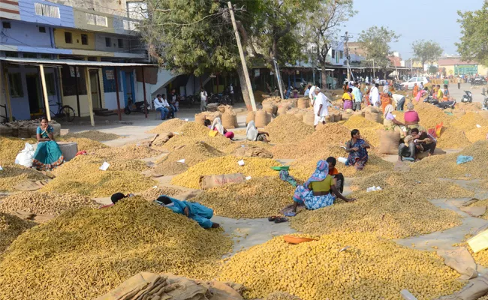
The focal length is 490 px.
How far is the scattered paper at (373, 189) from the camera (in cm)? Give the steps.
Edge pixels: (366, 190), (381, 188)
Actual size ≈ 26.1 cm
Size in pixels = √((381 − 366)² + (190 − 188)²) = 15 px
Depth = focal length × actual size / size in pixels = 490 × 26.1 / 15 = 852.6 cm
